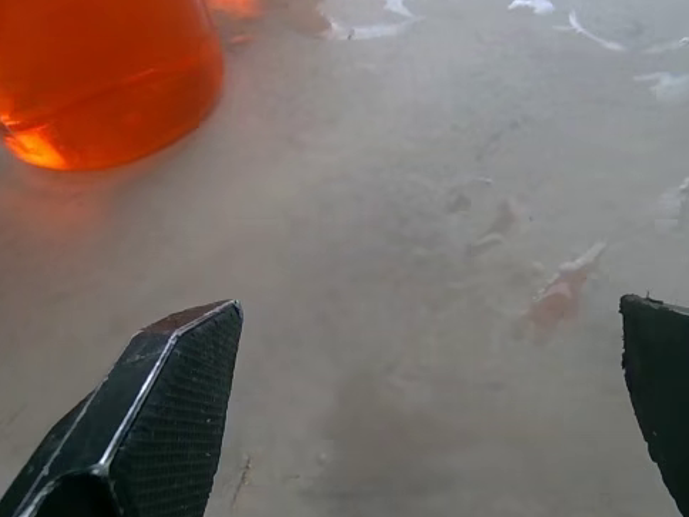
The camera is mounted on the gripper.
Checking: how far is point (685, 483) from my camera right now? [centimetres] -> 7.4 cm, roughly.
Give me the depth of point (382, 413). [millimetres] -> Depth: 124 mm.
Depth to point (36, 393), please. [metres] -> 0.137 m from the camera.
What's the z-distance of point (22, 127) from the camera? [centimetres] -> The camera is 19.2 cm from point (22, 127).
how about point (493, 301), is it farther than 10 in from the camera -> nope
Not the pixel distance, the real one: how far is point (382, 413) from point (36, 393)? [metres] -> Just about 0.084 m.
